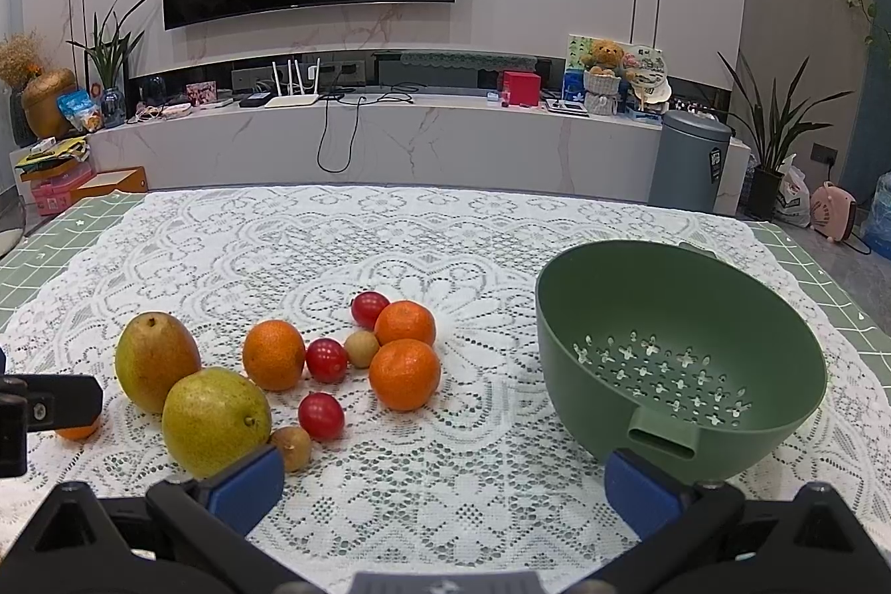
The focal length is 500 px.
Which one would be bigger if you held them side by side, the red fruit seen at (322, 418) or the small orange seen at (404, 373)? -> The small orange.
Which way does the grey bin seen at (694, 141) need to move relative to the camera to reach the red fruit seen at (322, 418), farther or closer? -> Closer.
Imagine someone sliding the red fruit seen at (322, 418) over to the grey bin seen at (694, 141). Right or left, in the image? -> Right.
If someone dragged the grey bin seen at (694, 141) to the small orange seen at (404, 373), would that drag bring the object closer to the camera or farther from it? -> Closer.
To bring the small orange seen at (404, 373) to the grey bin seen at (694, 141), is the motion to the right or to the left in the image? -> Right.
